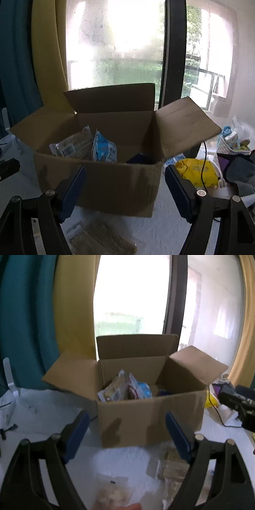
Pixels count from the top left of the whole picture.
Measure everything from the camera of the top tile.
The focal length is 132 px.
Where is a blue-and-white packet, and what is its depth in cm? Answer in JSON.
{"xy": [105, 150], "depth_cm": 32.6}
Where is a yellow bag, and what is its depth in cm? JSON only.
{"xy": [198, 171], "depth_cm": 29.3}
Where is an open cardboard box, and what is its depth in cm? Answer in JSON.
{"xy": [97, 179], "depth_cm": 21.2}
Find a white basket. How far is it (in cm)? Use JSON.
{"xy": [224, 147], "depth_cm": 31.8}
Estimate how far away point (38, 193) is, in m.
0.269
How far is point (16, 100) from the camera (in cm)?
39.7
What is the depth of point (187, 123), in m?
0.249
